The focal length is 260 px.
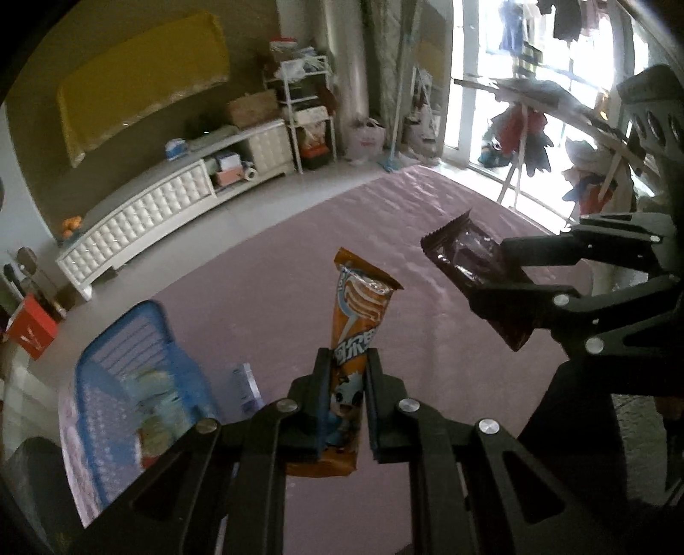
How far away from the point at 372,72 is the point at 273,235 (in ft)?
5.762

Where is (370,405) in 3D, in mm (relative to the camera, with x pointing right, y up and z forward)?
(9, -43, 87)

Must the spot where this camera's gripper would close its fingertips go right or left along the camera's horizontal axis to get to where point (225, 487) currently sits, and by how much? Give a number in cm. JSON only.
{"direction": "left", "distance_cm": 3.5}

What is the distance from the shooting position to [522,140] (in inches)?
22.99

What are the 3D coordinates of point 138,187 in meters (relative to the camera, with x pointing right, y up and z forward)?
(-1.137, 0.538, 1.025)

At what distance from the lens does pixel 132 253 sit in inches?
45.60

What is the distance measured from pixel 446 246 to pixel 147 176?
5.439 feet

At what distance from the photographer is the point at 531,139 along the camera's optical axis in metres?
0.566

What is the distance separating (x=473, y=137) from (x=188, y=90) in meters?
1.905

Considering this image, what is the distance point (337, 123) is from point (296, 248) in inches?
60.04

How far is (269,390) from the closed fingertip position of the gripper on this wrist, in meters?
0.211

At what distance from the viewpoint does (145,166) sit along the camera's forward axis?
3.842ft

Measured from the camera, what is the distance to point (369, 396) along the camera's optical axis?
9.4 centimetres

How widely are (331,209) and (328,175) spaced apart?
1.190 m

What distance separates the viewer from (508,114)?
0.551 meters

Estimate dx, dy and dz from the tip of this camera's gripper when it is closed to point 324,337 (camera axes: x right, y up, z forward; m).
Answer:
(-0.028, -0.035, 0.214)

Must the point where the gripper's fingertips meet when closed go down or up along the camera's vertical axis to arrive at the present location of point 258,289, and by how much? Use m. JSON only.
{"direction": "up", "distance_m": 0.029}

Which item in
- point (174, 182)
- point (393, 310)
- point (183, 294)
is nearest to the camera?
point (393, 310)

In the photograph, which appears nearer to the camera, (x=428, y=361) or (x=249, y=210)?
(x=428, y=361)

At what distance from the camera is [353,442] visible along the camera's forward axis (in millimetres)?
95

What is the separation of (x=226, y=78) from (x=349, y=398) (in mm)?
1849

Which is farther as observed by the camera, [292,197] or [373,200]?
[292,197]

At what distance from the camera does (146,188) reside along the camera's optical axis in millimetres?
1045

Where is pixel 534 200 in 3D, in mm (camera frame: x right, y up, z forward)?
(1280, 582, 1374)

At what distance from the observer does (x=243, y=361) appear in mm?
324

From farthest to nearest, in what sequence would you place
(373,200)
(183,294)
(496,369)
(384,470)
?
(373,200), (183,294), (496,369), (384,470)

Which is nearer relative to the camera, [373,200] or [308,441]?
[308,441]
